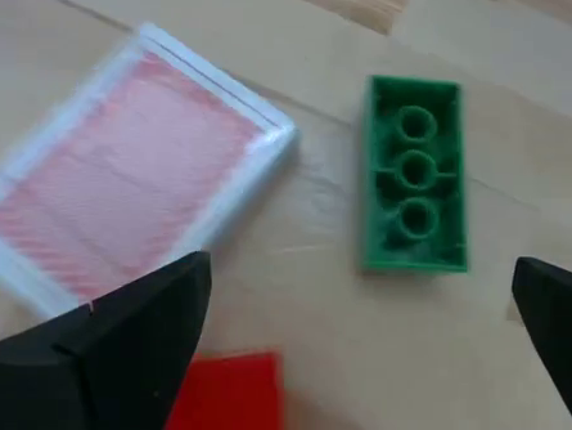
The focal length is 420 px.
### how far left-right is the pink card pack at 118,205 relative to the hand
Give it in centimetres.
7.3 cm to the left, more or less.

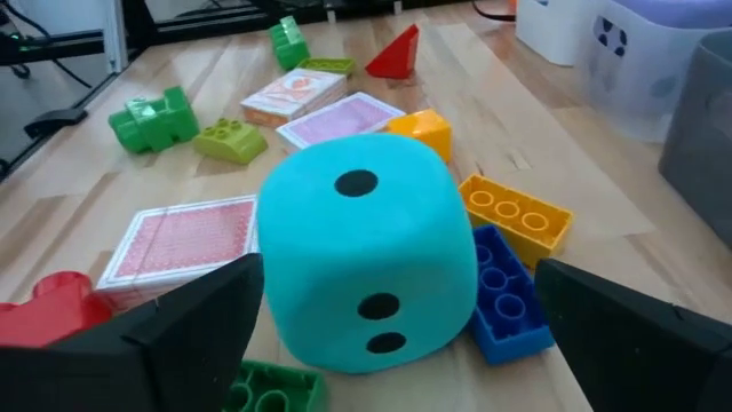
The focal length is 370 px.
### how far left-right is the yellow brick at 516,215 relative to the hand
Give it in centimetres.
7.1 cm to the right, more or less.

